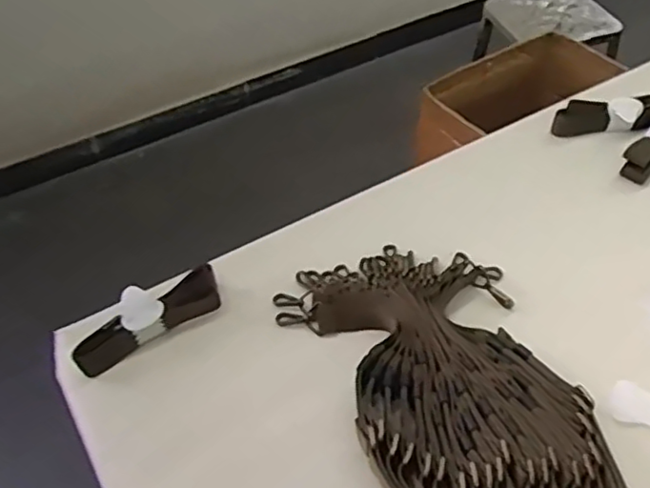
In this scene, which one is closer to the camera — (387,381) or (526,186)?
(387,381)

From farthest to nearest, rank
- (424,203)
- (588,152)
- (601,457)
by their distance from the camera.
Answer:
(588,152)
(424,203)
(601,457)

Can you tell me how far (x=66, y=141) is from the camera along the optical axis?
211.9 centimetres

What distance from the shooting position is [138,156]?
2.35 meters

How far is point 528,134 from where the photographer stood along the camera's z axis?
1048 mm

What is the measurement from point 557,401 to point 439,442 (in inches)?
5.47

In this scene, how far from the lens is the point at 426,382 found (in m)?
0.71

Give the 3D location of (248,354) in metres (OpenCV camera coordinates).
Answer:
(-0.093, 0.133, 0.779)

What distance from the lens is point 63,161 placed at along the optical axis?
7.213 ft

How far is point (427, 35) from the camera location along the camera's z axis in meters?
2.61

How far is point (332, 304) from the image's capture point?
806 millimetres

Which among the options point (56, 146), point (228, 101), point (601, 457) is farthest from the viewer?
point (228, 101)

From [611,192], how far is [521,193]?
139 mm

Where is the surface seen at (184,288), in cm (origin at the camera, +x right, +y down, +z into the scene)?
(-17.5, 5.5, 80.6)

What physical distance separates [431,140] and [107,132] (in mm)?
1327

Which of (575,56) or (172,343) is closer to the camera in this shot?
(172,343)

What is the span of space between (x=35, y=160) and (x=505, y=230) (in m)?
1.77

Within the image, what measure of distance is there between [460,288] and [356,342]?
158 millimetres

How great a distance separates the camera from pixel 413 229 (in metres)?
0.89

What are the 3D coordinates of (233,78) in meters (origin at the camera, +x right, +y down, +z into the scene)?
(-0.338, -0.614, 2.400)

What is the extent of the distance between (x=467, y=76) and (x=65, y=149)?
138.2 cm

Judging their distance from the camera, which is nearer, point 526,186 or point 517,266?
point 517,266

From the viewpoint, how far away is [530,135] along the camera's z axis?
3.436ft
